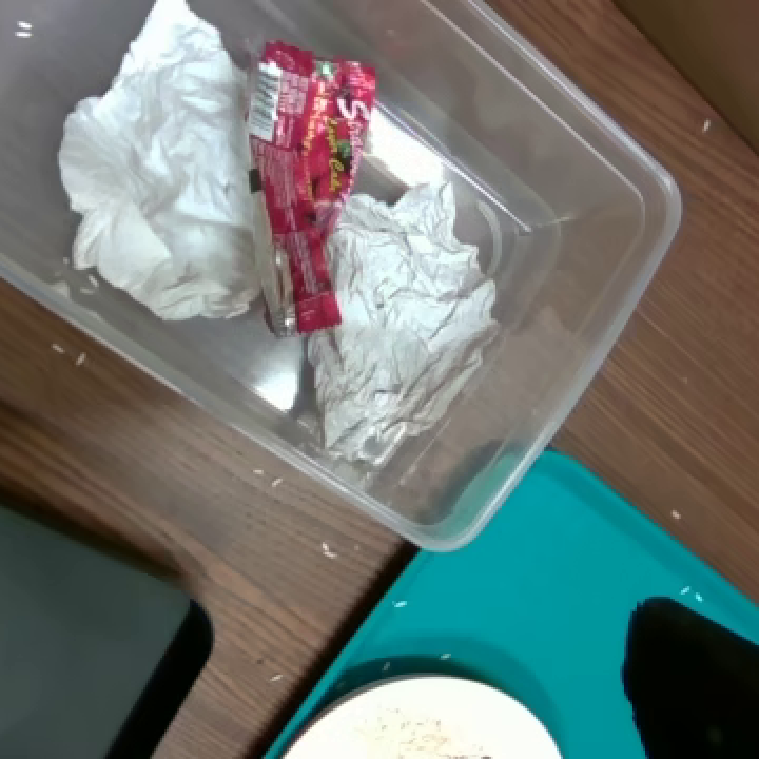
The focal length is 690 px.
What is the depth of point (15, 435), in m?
0.34
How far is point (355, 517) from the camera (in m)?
0.38
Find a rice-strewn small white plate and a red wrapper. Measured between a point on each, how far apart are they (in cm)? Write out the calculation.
Rice-strewn small white plate: at (418, 717), depth ≈ 39.0 cm
Red wrapper: at (310, 106), depth ≈ 32.4 cm
Gap in the image plane ≈ 32.9 cm
Depth gap = 39.0 - 32.4 = 6.6 cm
Distance = √(gap in the image plane² + depth gap²) = √(32.9² + 6.6²) = 33.6 cm
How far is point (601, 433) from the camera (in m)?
0.41
